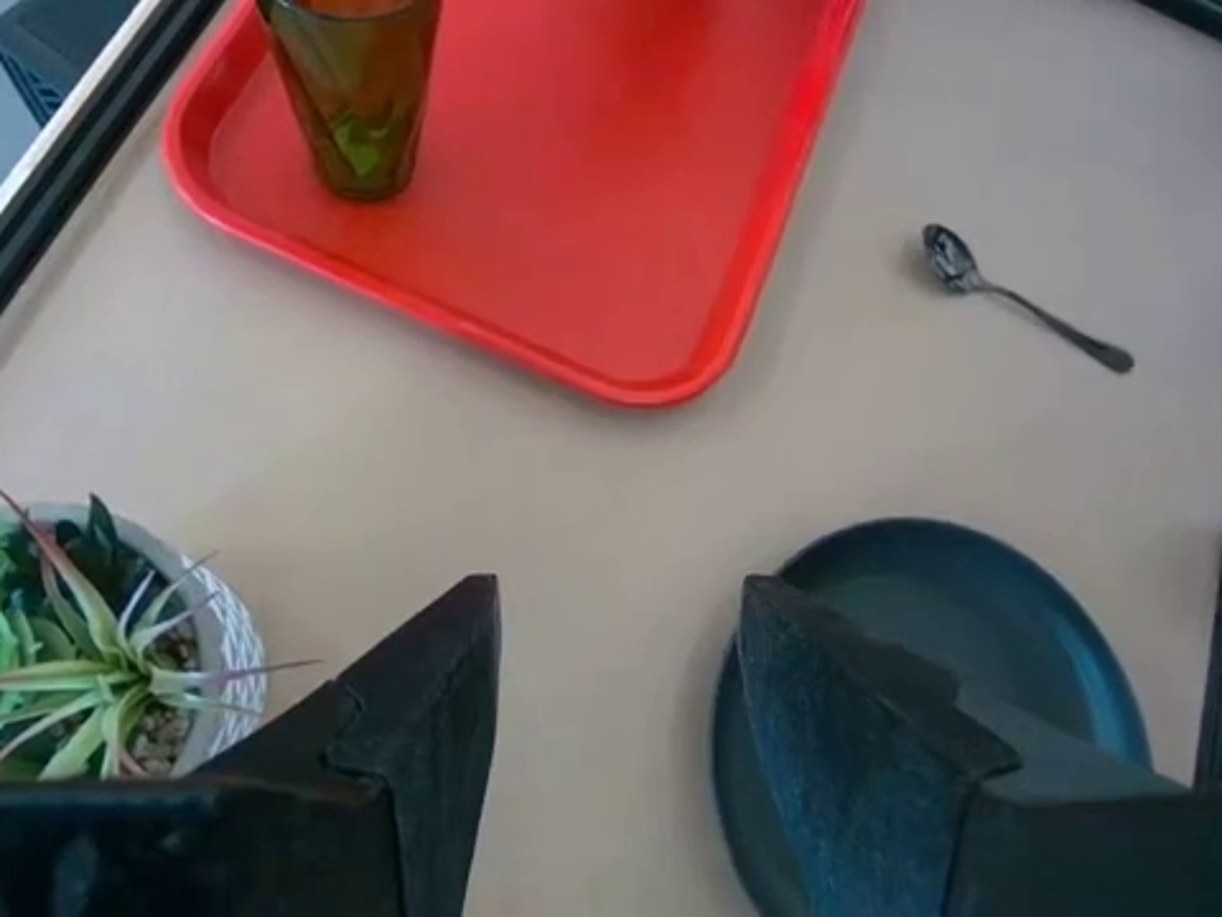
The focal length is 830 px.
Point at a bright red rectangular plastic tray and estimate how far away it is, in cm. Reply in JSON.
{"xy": [571, 243], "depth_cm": 50.6}
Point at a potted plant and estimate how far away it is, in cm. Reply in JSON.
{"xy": [11, 645], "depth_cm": 25.8}
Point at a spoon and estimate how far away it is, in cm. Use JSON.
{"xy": [950, 255], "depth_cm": 54.5}
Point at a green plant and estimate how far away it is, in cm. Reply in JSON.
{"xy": [100, 676], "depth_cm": 25.9}
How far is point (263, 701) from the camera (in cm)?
41.4
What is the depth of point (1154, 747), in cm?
48.3
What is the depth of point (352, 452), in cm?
45.4
